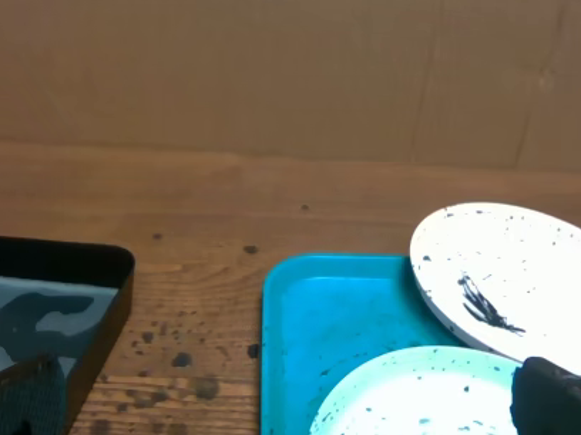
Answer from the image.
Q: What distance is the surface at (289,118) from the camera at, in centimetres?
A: approximately 57.8 centimetres
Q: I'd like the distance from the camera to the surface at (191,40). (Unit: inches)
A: approximately 21.0 inches
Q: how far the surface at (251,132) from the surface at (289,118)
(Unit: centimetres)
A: approximately 5.2 centimetres
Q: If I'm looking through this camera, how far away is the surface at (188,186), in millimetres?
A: approximately 519 millimetres
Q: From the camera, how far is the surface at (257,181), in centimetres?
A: approximately 54.2 centimetres
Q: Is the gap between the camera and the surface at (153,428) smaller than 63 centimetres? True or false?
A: true
